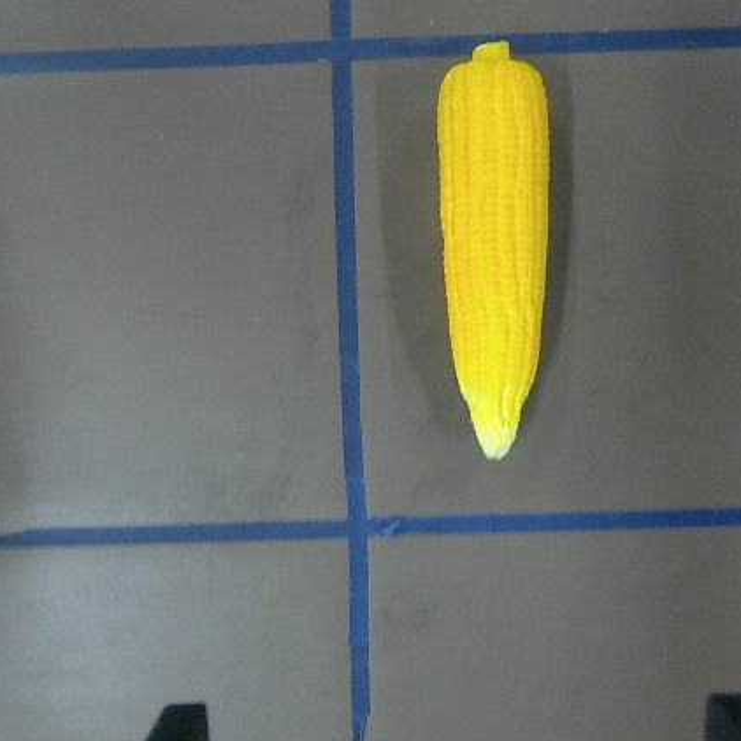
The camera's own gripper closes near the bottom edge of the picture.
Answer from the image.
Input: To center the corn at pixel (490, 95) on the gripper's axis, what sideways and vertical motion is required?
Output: 30 mm right, 181 mm up
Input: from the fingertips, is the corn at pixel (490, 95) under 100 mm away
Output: no
